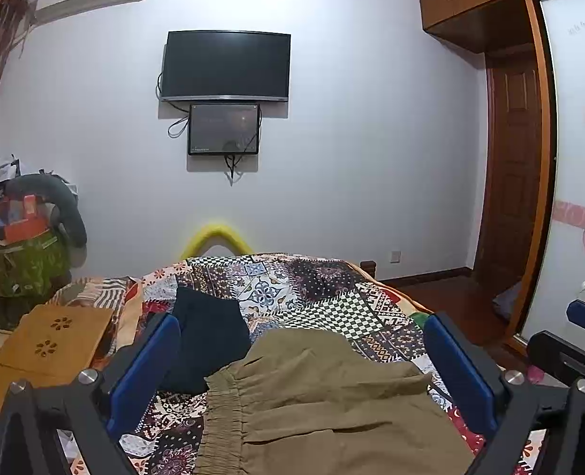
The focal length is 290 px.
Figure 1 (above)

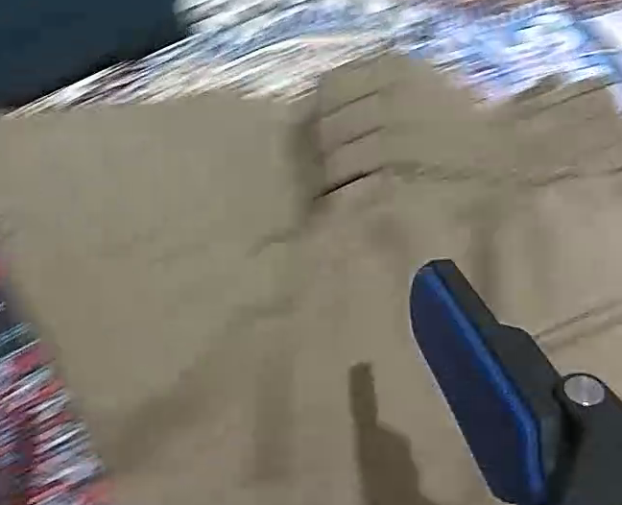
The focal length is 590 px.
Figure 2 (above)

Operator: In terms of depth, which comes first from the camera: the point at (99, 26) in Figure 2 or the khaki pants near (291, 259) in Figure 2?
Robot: the khaki pants near (291, 259) in Figure 2
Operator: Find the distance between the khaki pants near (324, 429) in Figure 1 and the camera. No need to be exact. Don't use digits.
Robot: one foot
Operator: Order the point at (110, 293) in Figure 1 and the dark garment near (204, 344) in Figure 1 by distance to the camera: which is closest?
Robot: the dark garment near (204, 344) in Figure 1
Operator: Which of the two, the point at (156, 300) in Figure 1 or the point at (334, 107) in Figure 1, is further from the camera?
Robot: the point at (334, 107) in Figure 1
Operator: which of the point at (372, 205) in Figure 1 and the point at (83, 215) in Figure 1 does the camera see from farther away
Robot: the point at (372, 205) in Figure 1
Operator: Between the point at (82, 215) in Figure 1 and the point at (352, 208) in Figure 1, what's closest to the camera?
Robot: the point at (82, 215) in Figure 1
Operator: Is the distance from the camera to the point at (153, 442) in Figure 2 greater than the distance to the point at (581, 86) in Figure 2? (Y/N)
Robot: N
